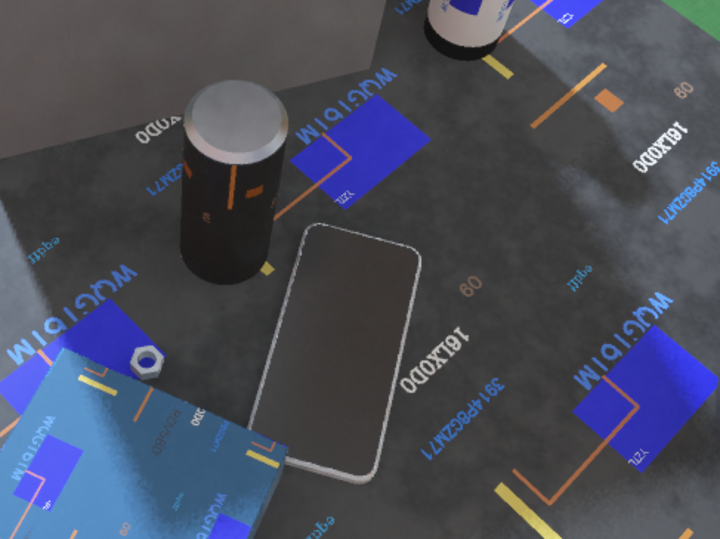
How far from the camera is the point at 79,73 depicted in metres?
0.655

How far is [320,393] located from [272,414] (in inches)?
1.15

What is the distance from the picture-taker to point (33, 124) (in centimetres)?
67.9

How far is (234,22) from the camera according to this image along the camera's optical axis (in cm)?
67.3

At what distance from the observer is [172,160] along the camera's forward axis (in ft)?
2.339

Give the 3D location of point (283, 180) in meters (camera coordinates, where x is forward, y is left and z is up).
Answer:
(0.717, 0.048, 0.055)

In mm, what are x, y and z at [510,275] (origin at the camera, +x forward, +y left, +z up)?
(708, -91, -3)

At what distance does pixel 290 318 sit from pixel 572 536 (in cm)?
19.3

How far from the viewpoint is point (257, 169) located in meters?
0.571

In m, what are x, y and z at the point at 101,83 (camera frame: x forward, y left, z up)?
(0.671, 0.154, 0.111)

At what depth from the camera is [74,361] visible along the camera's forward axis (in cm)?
59.1

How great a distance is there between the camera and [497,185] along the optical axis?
29.13 inches

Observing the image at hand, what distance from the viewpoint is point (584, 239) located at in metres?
0.729

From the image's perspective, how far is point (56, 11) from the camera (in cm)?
60.4
